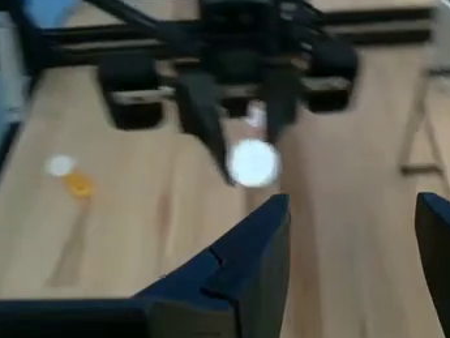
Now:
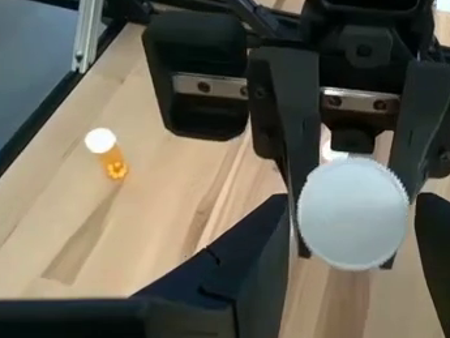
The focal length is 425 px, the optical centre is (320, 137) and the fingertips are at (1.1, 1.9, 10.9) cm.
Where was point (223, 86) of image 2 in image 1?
[152, 96]
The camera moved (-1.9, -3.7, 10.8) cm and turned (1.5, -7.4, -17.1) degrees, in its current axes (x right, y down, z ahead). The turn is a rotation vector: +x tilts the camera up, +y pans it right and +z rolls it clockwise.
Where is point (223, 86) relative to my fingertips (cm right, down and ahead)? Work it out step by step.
In image 1: (152, 96)
Lens distortion: too large to triangulate
Estimated depth ~ 18.1 cm
Right of the camera = (x - centre x) * depth / focal length = (223 - 320) * 18.1 / 425 = -4.1 cm
Down from the camera = (y - centre y) * depth / focal length = (86 - 137) * 18.1 / 425 = -2.2 cm
Offset = (right, down, depth) - fingertips = (-4.1, -2.2, 18.1) - (1.1, 1.9, 10.9) = (-5.2, -4.1, 7.2) cm
Is that point where the fingertips would close? no
